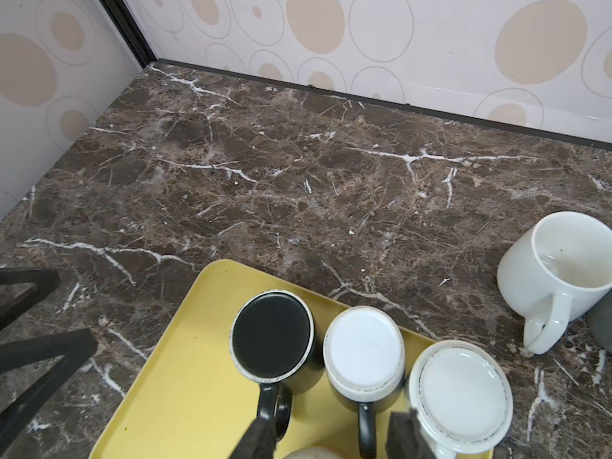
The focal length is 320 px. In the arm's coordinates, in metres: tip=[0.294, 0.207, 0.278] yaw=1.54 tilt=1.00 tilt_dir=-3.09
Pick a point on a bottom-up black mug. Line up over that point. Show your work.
Bottom-up black mug: pixel (276, 355)
Spot straight below the gripper: (358, 440)
Error right in the picture ≈ -0.067 m
Error up in the picture ≈ 0.062 m
Picture right, in the arm's axes = (cos(yaw), sin(yaw)) = (cos(1.54), sin(1.54)) = (0.031, 1.000)
Picture up, in the arm's axes = (-sin(yaw), cos(yaw)) = (-1.000, 0.031)
Move = error right * picture right + error up * picture up = -0.067 * (0.031, 1.000) + 0.062 * (-1.000, 0.031) = (-0.064, -0.065) m
Target = tip + move = (0.294, 0.207) + (-0.064, -0.065) = (0.230, 0.142) m
Distance to move = sqrt((-0.064)^2 + (-0.065)^2) = 0.091 m
Lined up before the move (within 0.02 m)? 0.091 >= 0.02, so no
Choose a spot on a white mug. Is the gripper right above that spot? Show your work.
White mug: pixel (580, 264)
Spot straight below the gripper: (358, 440)
Error right in the picture ≈ 0.253 m
Error up in the picture ≈ 0.156 m
Picture right, in the arm's axes = (cos(yaw), sin(yaw)) = (cos(1.54), sin(1.54)) = (0.031, 1.000)
Picture up, in the arm's axes = (-sin(yaw), cos(yaw)) = (-1.000, 0.031)
Move = error right * picture right + error up * picture up = 0.253 * (0.031, 1.000) + 0.156 * (-1.000, 0.031) = (-0.148, 0.258) m
Target = tip + move = (0.294, 0.207) + (-0.148, 0.258) = (0.146, 0.465) m
Distance to move = sqrt((-0.148)^2 + 0.258^2) = 0.297 m
Lined up (within 0.02 m)? 0.297 >= 0.02, so no
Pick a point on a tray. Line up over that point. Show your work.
Tray: pixel (167, 443)
Spot straight below the gripper: (358, 440)
Error right in the picture ≈ -0.211 m
Error up in the picture ≈ 0.000 m
Picture right, in the arm's axes = (cos(yaw), sin(yaw)) = (cos(1.54), sin(1.54)) = (0.031, 1.000)
Picture up, in the arm's axes = (-sin(yaw), cos(yaw)) = (-1.000, 0.031)
Move = error right * picture right + error up * picture up = -0.211 * (0.031, 1.000) + 0.000 * (-1.000, 0.031) = (-0.007, -0.211) m
Target = tip + move = (0.294, 0.207) + (-0.007, -0.211) = (0.287, -0.004) m
Distance to move = sqrt((-0.007)^2 + (-0.211)^2) = 0.211 m
Lined up before the move (within 0.02 m)? 0.211 >= 0.02, so no
